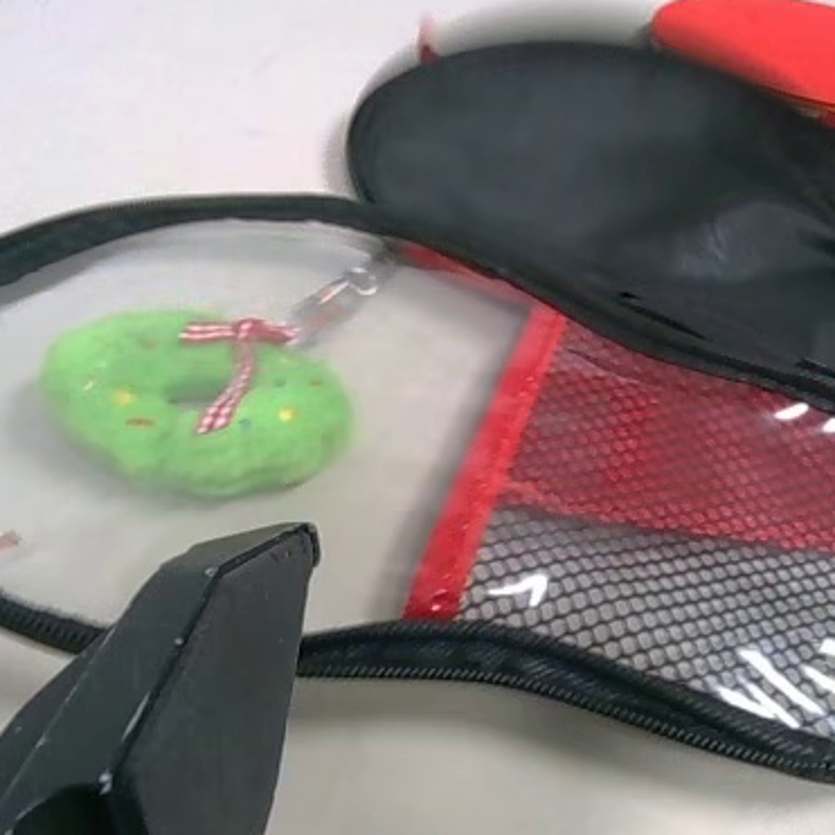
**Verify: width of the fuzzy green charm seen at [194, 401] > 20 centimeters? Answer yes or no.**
no

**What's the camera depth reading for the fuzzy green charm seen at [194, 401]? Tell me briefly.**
Maybe 21.9 centimeters.

